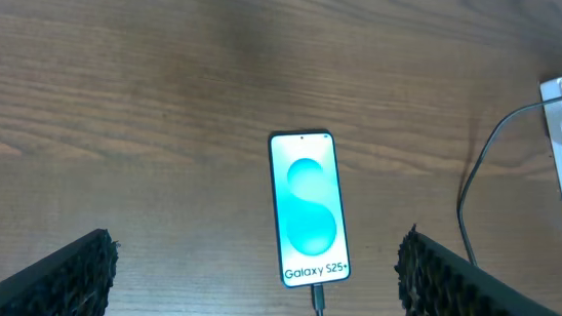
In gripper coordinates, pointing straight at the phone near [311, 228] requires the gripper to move down.
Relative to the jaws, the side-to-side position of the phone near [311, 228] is 5.4 cm to the right.
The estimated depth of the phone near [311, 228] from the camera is 34.9 cm.
